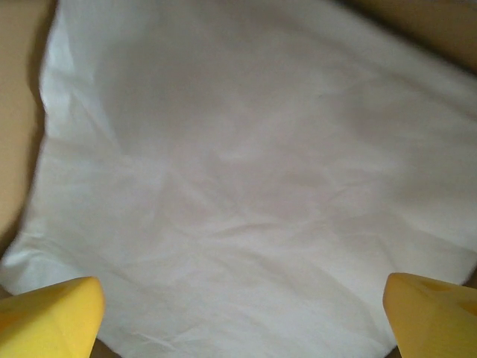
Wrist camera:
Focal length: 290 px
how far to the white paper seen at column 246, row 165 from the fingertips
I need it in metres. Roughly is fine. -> 0.05
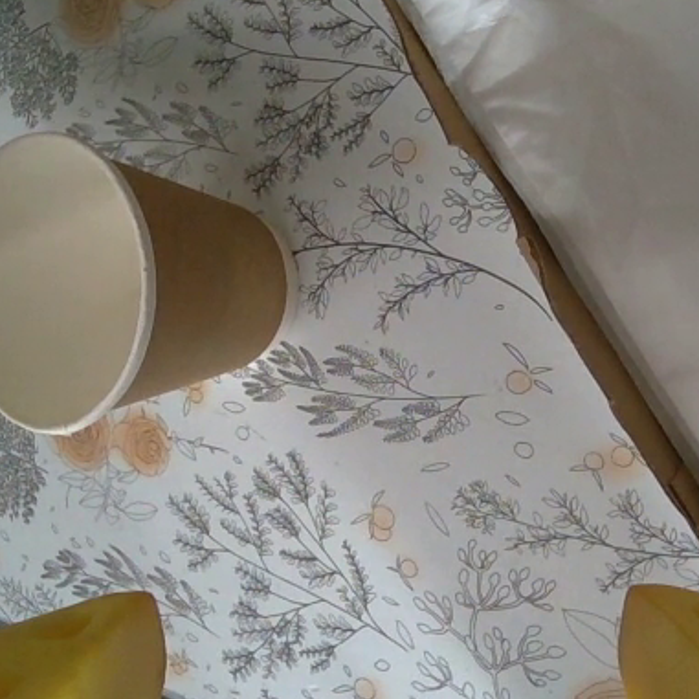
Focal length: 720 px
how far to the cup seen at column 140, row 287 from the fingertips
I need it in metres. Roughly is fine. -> 0.13
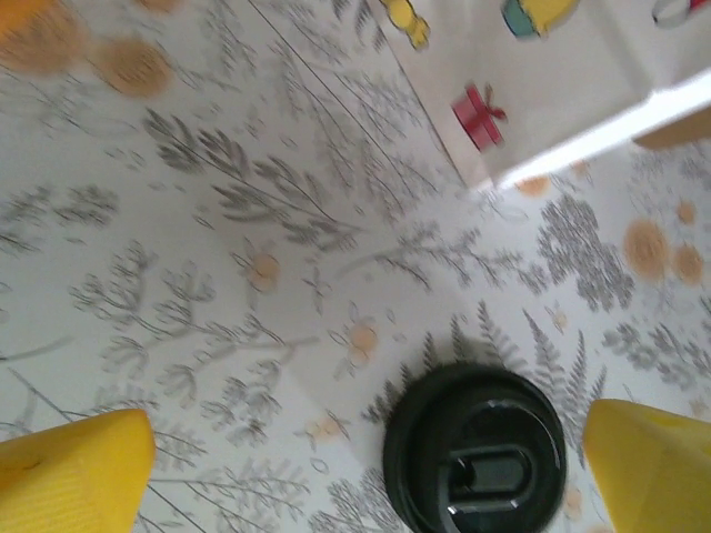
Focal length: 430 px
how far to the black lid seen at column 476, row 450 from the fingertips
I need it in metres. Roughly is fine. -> 0.11
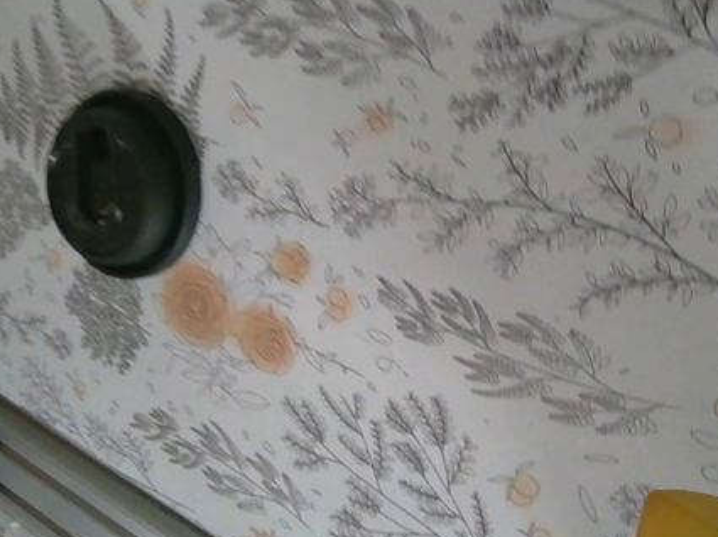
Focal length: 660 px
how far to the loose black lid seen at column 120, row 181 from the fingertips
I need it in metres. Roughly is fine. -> 0.23
